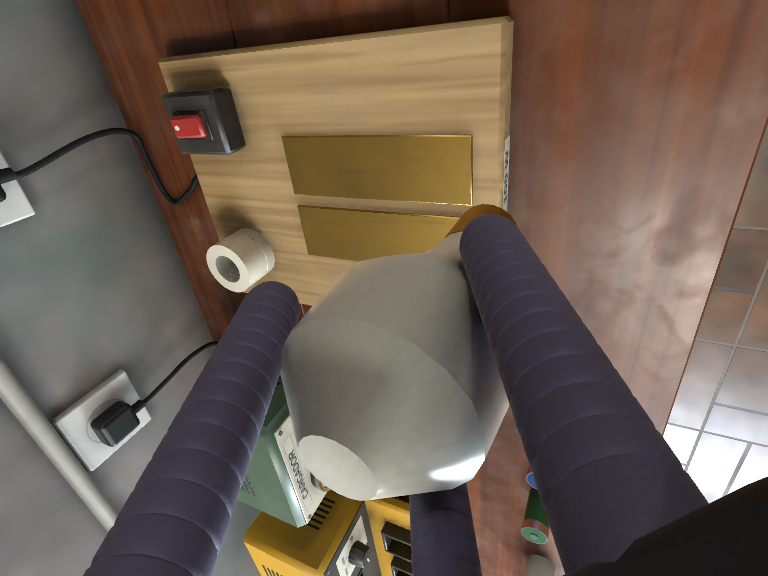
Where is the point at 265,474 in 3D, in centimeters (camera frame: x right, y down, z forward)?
(-12.6, 19.9, 46.2)

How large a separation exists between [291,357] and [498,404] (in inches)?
1.93

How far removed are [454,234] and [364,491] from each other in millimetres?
94

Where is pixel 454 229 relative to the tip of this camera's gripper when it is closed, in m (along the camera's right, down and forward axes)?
(0.022, -0.031, 0.022)

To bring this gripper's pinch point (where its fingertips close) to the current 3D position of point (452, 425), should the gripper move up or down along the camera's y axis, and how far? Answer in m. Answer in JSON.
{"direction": "down", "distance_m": 0.019}

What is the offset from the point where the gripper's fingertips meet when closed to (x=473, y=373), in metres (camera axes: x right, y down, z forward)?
(0.015, 0.009, -0.049)

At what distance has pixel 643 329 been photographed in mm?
332

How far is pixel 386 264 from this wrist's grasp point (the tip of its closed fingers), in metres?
0.04

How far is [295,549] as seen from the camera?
0.56 metres

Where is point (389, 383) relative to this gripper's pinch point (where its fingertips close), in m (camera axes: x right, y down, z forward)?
(-0.003, 0.010, -0.053)

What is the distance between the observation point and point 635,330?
0.34 m

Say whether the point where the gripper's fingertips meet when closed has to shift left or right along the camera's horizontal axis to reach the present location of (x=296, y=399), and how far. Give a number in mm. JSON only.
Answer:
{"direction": "left", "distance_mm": 24}

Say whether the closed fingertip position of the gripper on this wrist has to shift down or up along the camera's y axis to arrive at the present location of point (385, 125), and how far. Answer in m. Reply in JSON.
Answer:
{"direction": "up", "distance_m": 0.127}

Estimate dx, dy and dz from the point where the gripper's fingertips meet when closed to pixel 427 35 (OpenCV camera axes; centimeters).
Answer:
(2.3, -16.7, 13.0)

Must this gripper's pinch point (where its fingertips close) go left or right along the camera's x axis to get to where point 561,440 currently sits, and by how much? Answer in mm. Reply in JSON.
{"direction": "right", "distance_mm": 18}

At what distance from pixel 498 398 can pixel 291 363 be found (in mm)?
48

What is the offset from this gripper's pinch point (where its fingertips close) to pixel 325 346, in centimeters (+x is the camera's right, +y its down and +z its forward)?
(-1.7, 0.4, -4.7)

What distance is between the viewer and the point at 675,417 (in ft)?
4.46

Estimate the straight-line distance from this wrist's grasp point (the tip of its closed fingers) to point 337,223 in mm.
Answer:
249

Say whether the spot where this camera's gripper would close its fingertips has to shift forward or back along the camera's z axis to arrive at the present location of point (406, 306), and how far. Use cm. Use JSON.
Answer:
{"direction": "back", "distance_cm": 4.6}
